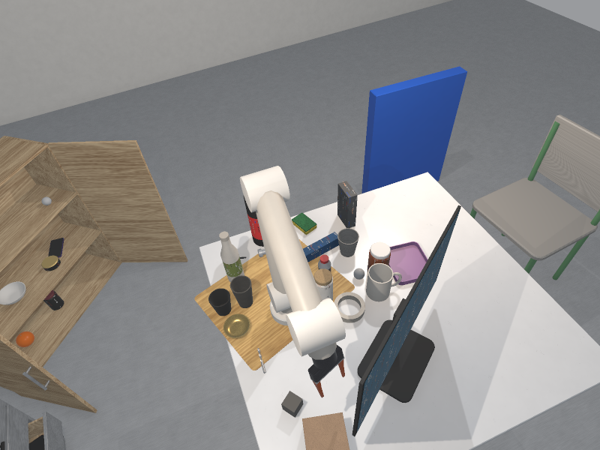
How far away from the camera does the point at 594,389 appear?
187.0cm

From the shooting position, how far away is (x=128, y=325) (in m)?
2.237

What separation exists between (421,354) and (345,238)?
0.487 m

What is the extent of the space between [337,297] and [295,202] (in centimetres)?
154.9

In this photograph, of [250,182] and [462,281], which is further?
[462,281]

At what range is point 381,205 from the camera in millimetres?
1658

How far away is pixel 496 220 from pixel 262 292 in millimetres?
1291

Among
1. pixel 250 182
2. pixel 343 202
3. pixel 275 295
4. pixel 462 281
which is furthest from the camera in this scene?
pixel 343 202

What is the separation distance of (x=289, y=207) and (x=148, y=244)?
96.0cm

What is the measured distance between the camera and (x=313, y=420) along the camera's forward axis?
1054 millimetres

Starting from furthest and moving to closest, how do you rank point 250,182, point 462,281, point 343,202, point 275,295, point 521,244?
point 521,244 > point 343,202 > point 462,281 > point 275,295 > point 250,182

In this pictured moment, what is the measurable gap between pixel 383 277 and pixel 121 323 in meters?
1.601

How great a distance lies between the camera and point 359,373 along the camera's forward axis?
1182 mm

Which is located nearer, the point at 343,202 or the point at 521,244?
the point at 343,202

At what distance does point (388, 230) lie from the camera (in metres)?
1.565

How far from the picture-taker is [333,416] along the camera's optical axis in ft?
3.469

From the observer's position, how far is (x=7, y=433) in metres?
1.448

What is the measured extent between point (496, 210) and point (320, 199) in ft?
3.838

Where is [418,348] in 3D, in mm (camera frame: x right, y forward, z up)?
(363, 1224, -377)

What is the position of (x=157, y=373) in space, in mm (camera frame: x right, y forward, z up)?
(-728, 2040, -758)

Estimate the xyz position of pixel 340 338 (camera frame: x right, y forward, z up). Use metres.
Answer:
(0.087, 0.867, -0.246)

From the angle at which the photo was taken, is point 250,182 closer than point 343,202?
Yes

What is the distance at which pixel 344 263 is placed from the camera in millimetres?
1469
